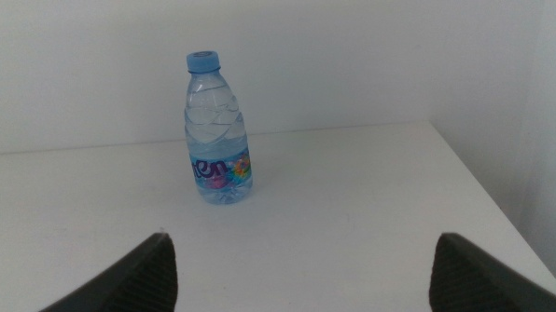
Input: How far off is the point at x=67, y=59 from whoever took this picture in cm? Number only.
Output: 59.9
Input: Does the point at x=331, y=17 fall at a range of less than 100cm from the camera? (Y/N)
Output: Y.
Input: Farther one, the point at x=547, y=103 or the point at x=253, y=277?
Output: point at x=547, y=103
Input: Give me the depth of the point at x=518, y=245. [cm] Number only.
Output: 37.9
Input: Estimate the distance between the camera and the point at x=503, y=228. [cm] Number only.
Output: 40.4
